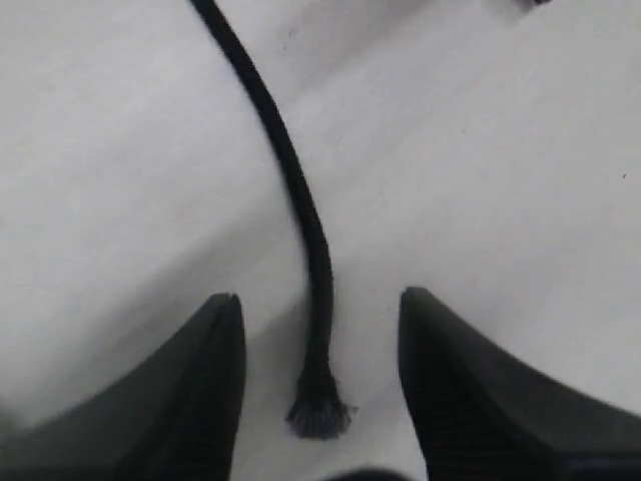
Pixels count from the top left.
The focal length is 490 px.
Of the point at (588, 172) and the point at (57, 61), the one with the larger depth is the point at (588, 172).
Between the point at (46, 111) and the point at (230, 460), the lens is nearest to the point at (230, 460).
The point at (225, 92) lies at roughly 163 mm from the camera.
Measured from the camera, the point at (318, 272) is 172 mm away.
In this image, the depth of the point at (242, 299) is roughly 168 mm.
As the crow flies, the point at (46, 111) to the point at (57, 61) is 16 mm.
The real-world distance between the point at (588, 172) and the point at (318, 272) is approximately 116 mm.
